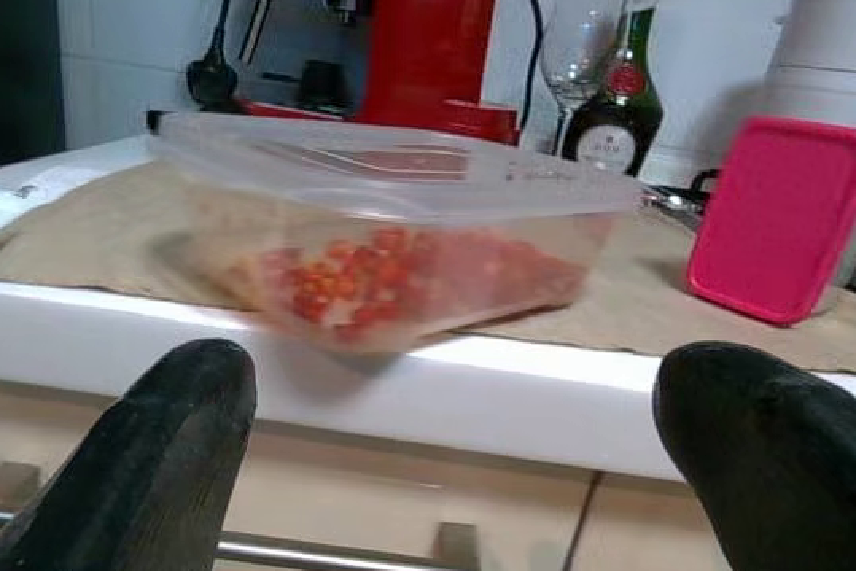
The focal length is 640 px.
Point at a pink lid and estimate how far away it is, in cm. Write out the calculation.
Location: (794, 185)
Opposite edges: (743, 310), (819, 123)
Size in pixels = sqrt((819 - 743)^2 + (310 - 123)^2) = 202 px
Real size: about 9.4 cm
Depth = focal length * real size / size in pixels = 640 * 9.4 / 202 = 29.8 cm
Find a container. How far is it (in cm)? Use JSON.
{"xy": [374, 239], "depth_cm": 18.8}
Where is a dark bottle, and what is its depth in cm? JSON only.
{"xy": [611, 132], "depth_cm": 65.0}
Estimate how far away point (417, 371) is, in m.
0.231
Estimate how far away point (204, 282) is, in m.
0.252
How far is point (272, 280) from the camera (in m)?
0.215
